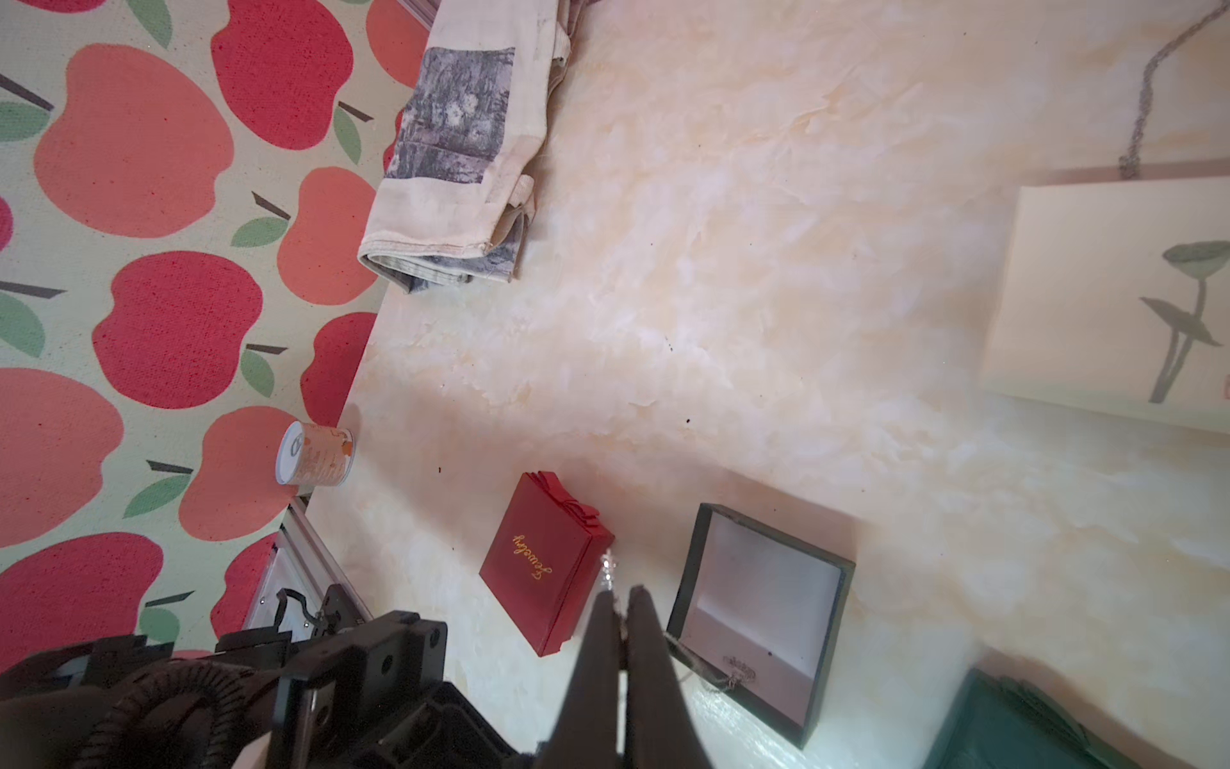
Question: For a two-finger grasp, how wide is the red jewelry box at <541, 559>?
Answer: 8.7 cm

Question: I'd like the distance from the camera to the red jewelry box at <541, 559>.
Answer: 30.8 cm

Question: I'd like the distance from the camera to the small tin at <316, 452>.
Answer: 54.4 cm

